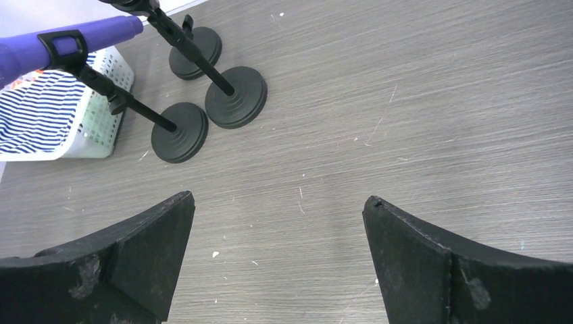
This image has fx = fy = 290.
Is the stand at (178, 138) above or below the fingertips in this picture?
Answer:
above
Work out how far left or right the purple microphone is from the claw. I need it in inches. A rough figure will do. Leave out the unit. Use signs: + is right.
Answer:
-10
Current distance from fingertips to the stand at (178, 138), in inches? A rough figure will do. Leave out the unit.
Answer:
15
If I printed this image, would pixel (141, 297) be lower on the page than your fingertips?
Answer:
yes
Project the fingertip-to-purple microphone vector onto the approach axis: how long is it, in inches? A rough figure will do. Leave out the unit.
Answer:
7
